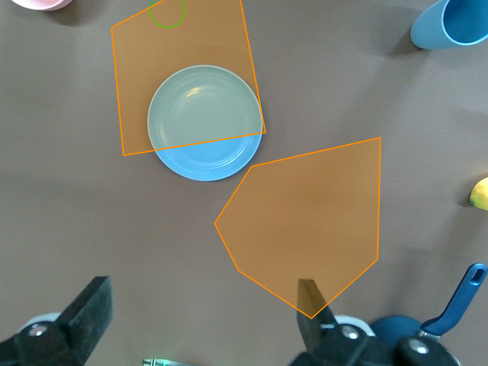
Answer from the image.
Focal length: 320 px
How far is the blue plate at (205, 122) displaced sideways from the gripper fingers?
left 2.6 cm

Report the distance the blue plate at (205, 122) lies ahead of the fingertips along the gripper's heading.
41.0 cm

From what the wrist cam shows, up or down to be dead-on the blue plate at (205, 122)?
up

